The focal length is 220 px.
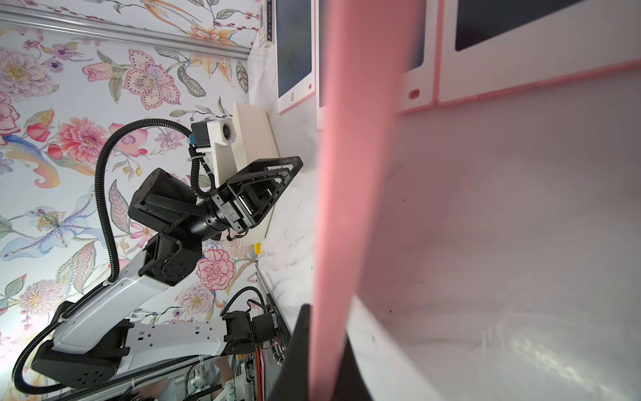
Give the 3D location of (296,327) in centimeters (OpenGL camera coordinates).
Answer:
(-0.6, -4.7, -8.3)

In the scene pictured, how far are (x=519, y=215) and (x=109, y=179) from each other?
938mm

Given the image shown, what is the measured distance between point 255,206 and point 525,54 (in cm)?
26.2

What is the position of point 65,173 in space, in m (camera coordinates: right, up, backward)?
(-0.720, 0.051, -0.650)

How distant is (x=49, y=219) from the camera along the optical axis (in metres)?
0.648

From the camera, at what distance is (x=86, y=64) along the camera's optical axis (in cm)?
64.2

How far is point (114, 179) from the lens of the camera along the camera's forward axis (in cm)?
69.7

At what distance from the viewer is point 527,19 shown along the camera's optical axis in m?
0.111

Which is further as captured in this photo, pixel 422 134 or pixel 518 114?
pixel 422 134

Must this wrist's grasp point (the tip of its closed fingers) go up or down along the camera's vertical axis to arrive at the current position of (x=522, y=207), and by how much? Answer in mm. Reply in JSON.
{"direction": "up", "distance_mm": 43}

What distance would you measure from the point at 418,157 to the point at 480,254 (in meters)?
0.076

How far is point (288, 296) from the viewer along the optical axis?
52.5 centimetres

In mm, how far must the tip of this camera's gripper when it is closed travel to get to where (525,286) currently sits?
117

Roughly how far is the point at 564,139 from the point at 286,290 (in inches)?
20.71

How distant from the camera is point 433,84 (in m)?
0.158

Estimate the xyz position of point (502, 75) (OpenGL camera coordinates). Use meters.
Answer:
(0.103, 0.059, -0.121)

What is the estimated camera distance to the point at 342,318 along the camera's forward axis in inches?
2.55

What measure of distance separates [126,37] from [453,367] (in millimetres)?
981

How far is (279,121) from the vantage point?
49.6cm

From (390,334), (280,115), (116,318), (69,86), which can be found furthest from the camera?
(69,86)

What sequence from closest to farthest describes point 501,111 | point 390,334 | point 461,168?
point 501,111 → point 461,168 → point 390,334

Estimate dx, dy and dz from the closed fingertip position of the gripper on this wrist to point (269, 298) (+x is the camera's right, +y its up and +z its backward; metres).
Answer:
(-0.132, -0.247, -0.582)

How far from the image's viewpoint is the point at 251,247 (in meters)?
0.899

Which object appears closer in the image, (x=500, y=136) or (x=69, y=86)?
(x=500, y=136)

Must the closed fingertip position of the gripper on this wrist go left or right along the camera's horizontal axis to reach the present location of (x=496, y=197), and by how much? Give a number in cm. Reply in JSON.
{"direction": "right", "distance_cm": 10.5}

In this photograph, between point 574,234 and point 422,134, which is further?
point 422,134
